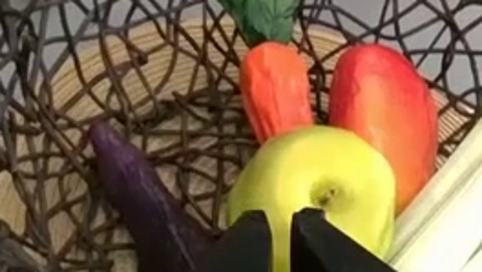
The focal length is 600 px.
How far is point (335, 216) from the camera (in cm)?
24.0
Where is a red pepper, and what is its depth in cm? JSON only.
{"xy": [386, 117], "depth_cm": 30.8}
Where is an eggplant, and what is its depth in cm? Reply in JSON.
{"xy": [141, 205], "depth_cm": 28.2}
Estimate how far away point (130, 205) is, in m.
0.285
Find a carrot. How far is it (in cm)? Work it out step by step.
Pixel: (274, 88)
Endpoints: (244, 96), (309, 88)
Span in pixels = sqrt((309 - 244)^2 + (96 - 88)^2) = 65 px
Real span ≈ 3.7 cm
Depth = focal length * real span / span in pixels = 600 * 3.7 / 65 = 34.2 cm
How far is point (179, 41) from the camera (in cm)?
37.2
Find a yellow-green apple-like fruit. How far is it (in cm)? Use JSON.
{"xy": [313, 190], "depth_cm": 24.2}
